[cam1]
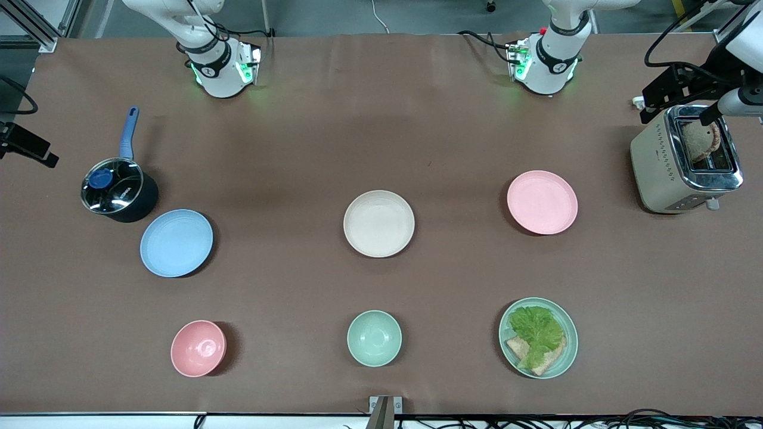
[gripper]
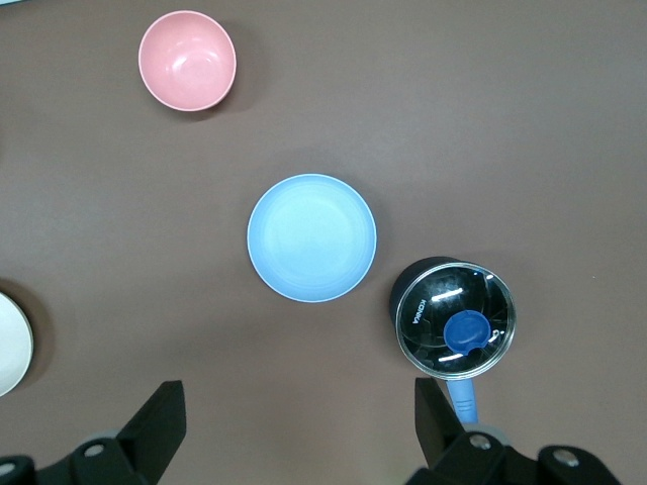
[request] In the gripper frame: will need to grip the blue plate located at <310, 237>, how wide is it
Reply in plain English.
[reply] 20.3 cm wide.
